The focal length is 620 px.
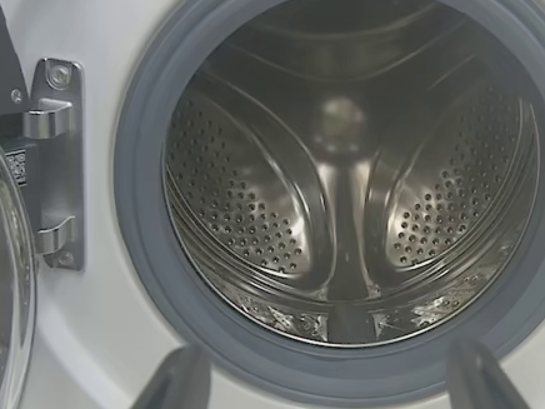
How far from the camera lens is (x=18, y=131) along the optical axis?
0.366m

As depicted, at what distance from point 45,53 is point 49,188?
81mm

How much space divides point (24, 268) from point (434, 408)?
1.099 ft

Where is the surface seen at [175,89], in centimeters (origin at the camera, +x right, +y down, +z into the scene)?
(-5.8, -6.8, 38.9)

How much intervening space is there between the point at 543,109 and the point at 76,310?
34.3 centimetres

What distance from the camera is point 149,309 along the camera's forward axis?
444 millimetres

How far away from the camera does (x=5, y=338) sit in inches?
10.62

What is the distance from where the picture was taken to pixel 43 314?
0.439 metres

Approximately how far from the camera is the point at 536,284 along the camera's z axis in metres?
0.419

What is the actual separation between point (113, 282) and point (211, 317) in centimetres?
7.2

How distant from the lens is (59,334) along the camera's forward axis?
447 mm

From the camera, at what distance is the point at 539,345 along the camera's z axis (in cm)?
43.7

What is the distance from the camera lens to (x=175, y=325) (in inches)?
17.52

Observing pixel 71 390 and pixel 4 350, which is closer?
pixel 4 350

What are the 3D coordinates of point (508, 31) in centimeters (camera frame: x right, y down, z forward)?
(13.9, -10.2, 36.0)

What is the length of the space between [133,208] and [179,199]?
0.031 m

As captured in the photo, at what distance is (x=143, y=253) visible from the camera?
0.427 m

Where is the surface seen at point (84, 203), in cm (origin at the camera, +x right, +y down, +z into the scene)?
(-12.2, 0.1, 41.8)

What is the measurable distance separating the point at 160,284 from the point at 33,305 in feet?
0.566
